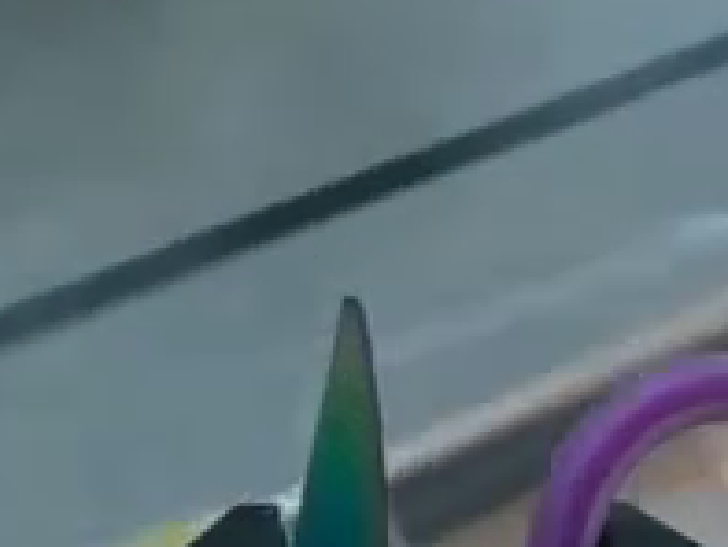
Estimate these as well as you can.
A straight line from the surface at (293, 105) to the surface at (526, 94) would be 0.4 metres long.
Seen from the camera, the surface at (526, 94) lies at a depth of 2.1 metres.
The camera's distance to the surface at (201, 182) is greater than its distance to the surface at (707, 511) by 1.6 metres.
The surface at (290, 312) and the surface at (49, 238) are 0.4 metres apart.
The estimated depth of the surface at (293, 105) from the camera is 2.1 metres.
From the lens, the surface at (49, 238) is about 1.9 metres away.
The real-world distance between the surface at (120, 179) and the surface at (707, 511) is approximately 1.7 metres.
